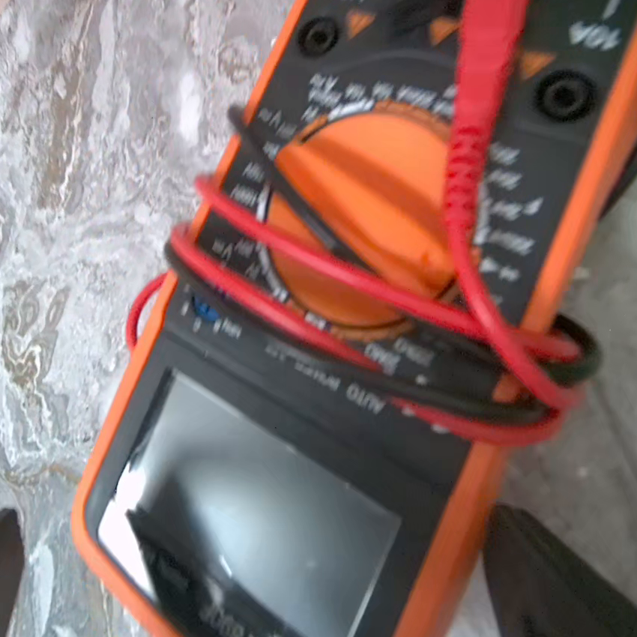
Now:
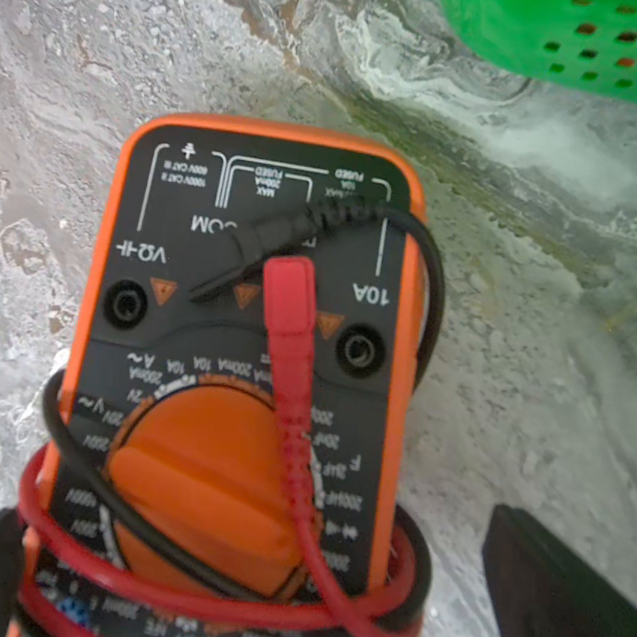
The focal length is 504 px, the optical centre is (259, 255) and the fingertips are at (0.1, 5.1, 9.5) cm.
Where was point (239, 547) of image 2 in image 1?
[385, 245]
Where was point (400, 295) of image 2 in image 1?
[633, 39]
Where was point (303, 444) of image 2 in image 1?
[474, 157]
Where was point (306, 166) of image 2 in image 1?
out of view
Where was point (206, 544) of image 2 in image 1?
[352, 231]
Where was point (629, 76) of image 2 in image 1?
out of view
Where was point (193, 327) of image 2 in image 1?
[380, 59]
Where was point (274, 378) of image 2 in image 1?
[456, 103]
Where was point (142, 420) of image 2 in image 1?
[313, 136]
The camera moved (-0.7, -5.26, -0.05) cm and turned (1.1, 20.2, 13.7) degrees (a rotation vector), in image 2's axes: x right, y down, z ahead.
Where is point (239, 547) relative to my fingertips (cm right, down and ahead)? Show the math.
In image 1: (385, 245)
Lens distortion: small
With the camera's turn undone = (385, 245) rotated by (-1.1, -20.2, -13.7) degrees = (202, 247)
Disparity in y = 247 - 547 = -300 px
Pixels from centre = 247 - 255 = -8 px
Depth = (focal length * move down - pixels from centre * move ahead) / disparity = (504 * (-5.26) - (-8) * (-0.05)) / (-300) = (-2651.04 - 0.4) / (-300) = -2651.44 / (-300) = 8.8 cm
Right of the camera ~ -0.3 cm
Down from the camera ~ 4.8 cm
From the fingertips = (right, down, depth) - fingertips = (-0.3, 4.8, 8.8) - (0.1, 5.1, 9.5) = (-0.4, -0.3, -0.7) cm
Is that point where the fingertips would close? yes
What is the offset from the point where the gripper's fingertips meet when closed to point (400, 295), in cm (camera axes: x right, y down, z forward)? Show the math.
In image 1: (633, 39)
Lens distortion: small
With the camera's turn undone = (633, 39) rotated by (-1.1, -20.2, -13.7) degrees = (359, 31)
Disparity in y = 31 - 295 = -264 px
Pixels from centre = 31 - 255 = -224 px
Depth = (focal length * move down - pixels from centre * move ahead) / disparity = (504 * (-5.26) - (-224) * (-0.05)) / (-264) = (-2651.04 - 11.2) / (-264) = -2662.24 / (-264) = 10.1 cm
Right of the camera = (x - centre x) * depth / focal length = (400 - 259) * 10.1 / 504 = 2.8 cm
Down from the camera = (y - centre y) * depth / focal length = (295 - 255) * 10.1 / 504 = 0.8 cm
From the fingertips = (right, down, depth) - fingertips = (2.8, 0.8, 10.1) - (0.1, 5.1, 9.5) = (2.7, -4.3, 0.6) cm
Is that point where the fingertips would close? no
